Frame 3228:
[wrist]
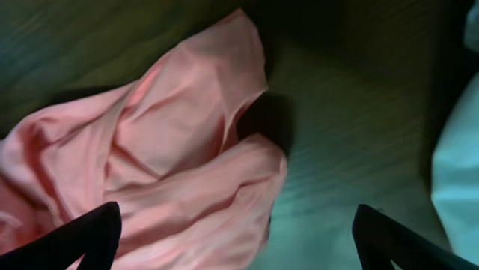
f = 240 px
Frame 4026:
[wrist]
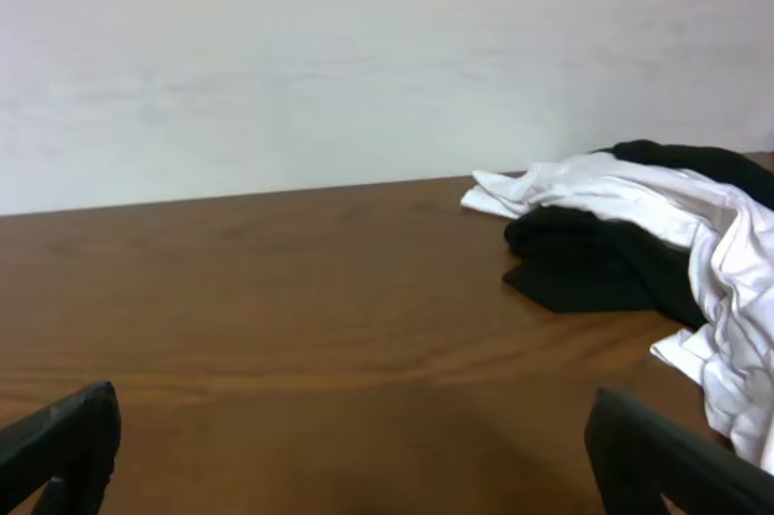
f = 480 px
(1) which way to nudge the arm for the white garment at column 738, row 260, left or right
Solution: Right
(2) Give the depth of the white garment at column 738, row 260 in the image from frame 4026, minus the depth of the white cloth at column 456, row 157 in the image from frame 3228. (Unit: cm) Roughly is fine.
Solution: 17 centimetres
